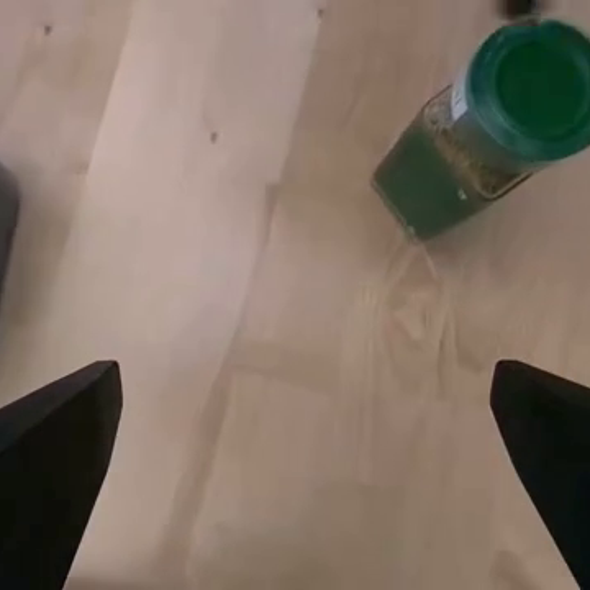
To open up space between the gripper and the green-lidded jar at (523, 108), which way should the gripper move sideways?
Left.
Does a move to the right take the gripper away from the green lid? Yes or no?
No.
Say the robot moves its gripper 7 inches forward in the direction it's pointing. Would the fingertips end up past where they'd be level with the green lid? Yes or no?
Yes.
